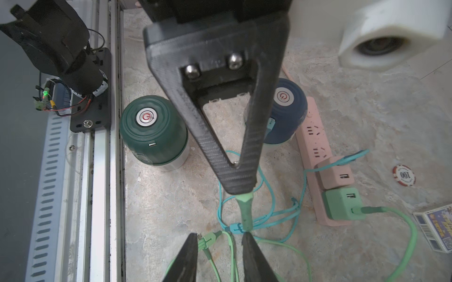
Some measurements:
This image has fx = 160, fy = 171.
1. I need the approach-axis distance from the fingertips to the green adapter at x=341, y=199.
In the pointing direction, the distance still to close between the jaws and the green adapter at x=341, y=199 is 10.9 centimeters.
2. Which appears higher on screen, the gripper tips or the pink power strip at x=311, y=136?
In the image, the pink power strip at x=311, y=136 appears higher than the gripper tips.
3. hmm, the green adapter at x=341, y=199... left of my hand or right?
Relative to my fingers, the green adapter at x=341, y=199 is on my right.
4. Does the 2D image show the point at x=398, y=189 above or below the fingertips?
In the 2D image, the point at x=398, y=189 is above the fingertips.
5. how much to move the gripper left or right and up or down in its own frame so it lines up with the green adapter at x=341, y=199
To line the gripper up with the green adapter at x=341, y=199 in its own frame, it should move 17.1 centimeters right and 7.0 centimeters down.
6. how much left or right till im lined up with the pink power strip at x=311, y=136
To line the gripper up with the pink power strip at x=311, y=136, it needs to move 17.4 centimeters right.
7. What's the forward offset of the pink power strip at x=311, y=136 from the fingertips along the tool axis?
Along where the gripper points, the separation between its tips and the pink power strip at x=311, y=136 is 21.8 centimeters.
